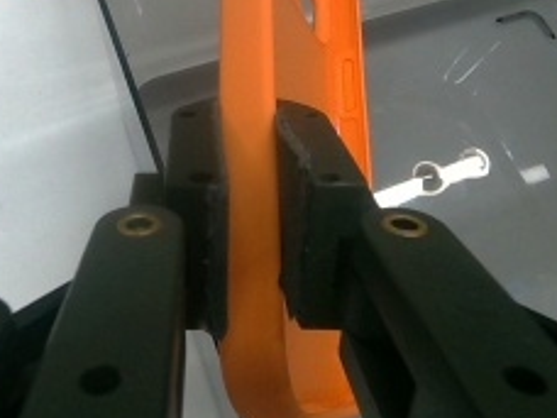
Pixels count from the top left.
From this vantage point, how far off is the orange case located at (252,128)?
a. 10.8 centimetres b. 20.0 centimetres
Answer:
a.
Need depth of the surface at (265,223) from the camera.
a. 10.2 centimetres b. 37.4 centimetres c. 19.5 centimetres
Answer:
a.
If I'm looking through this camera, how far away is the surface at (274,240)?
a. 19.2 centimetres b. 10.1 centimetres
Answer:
b.
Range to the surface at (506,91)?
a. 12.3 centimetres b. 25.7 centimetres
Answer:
b.
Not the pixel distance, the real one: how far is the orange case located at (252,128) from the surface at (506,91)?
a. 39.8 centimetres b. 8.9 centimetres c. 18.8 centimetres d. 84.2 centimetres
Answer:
c.
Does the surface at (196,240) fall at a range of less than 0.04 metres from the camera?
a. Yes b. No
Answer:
b.
